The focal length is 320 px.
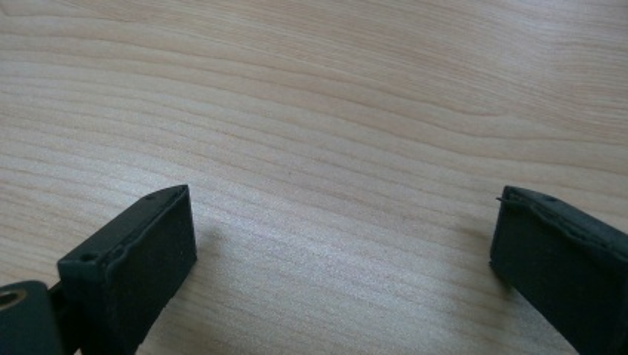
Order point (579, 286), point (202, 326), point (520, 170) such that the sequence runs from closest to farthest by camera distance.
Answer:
point (579, 286) → point (202, 326) → point (520, 170)

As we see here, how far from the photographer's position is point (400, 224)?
0.102m

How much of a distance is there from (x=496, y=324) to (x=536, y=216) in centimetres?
3.8

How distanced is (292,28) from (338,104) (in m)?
0.046

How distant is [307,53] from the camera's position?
0.134m

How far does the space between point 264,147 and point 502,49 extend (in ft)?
0.354

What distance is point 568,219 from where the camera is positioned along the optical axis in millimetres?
66

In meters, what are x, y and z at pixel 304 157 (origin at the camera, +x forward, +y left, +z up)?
(0.113, 0.003, 0.007)

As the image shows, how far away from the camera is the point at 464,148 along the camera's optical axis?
11.4cm

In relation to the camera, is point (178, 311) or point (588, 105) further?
point (588, 105)

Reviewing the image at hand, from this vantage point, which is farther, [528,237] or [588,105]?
[588,105]

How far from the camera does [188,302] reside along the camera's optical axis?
0.304 ft

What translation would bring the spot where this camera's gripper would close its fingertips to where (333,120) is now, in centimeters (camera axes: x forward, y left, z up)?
(0.7, 0.1, 2.8)

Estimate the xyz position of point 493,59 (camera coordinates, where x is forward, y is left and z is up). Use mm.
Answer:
(132, -74, 48)

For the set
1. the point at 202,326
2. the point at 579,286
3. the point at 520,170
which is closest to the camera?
the point at 579,286

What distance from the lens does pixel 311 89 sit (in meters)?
0.126

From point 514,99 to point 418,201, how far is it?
60 mm

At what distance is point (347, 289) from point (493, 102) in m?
0.090

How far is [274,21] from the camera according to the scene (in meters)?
0.143

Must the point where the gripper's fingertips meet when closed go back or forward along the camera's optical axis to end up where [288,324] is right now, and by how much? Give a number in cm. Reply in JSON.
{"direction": "back", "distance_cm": 2.2}

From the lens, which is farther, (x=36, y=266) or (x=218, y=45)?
(x=218, y=45)

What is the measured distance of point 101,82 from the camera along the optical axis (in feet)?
0.423

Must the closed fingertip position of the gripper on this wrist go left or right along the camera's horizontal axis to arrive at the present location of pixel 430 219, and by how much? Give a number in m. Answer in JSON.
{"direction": "right", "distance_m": 0.029}

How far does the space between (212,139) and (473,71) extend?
0.106 metres

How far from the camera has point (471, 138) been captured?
11.6 cm

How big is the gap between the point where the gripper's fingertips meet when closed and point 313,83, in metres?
0.047

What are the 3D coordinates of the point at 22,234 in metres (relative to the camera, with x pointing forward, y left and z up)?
(0.102, 0.092, -0.018)
